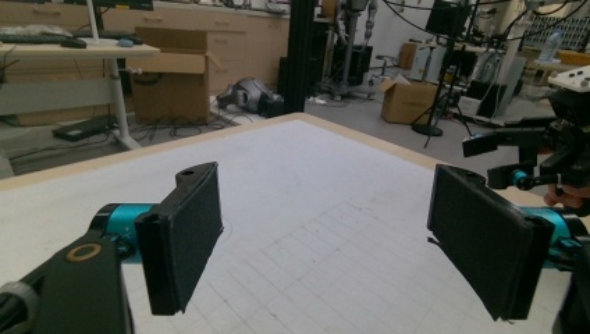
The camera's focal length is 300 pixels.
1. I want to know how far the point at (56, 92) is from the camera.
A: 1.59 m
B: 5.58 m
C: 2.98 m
A
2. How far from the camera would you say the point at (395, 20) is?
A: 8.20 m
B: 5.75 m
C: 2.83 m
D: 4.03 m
D
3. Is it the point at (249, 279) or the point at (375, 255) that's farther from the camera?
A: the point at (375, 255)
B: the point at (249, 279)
A
